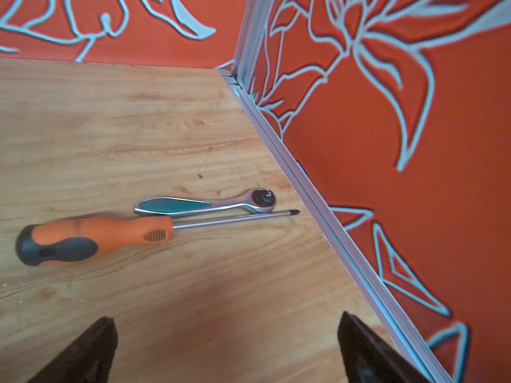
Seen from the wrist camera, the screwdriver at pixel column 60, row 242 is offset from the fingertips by 12.2 cm to the left.
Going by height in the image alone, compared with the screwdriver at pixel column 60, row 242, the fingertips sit lower.
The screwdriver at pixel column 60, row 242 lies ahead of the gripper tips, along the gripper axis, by 7.4 cm.
